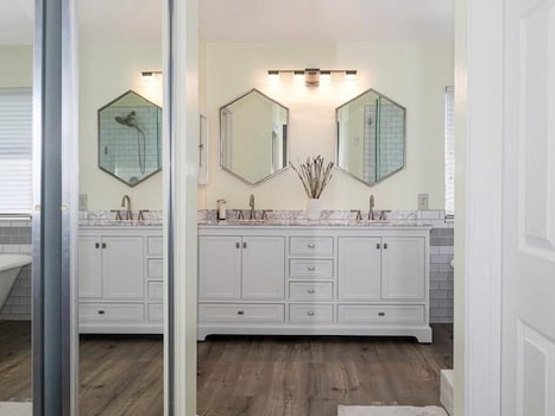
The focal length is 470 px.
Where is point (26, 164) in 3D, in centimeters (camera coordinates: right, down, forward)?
(-58, -10, 111)

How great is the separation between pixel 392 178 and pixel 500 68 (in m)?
2.72

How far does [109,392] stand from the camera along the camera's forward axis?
5.14 feet

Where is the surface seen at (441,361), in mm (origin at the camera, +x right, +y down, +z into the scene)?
(1123, 1051, 3157)

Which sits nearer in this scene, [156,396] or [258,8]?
[156,396]

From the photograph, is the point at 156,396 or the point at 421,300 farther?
the point at 421,300

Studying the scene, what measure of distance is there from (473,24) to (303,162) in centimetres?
274

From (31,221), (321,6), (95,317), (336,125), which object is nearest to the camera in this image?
(31,221)

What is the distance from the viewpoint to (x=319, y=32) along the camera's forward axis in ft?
12.3

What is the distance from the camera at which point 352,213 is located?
4044 mm

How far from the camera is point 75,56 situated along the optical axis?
1.26 meters

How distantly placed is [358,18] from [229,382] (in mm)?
2688

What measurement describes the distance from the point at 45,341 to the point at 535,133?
1374 mm

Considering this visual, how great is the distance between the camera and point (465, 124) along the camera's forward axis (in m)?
1.38

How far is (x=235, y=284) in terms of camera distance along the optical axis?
365 cm

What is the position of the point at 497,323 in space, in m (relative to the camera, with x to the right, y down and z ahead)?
(0.66, 0.35, 1.38)

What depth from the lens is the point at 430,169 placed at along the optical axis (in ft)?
13.1

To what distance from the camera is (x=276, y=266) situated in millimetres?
3626

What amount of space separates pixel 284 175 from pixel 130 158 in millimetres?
2494

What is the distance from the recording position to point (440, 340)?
361 centimetres

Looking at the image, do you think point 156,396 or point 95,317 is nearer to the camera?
point 95,317

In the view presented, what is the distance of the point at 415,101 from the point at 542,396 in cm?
319

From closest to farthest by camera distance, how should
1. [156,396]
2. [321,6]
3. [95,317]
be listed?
[95,317], [156,396], [321,6]
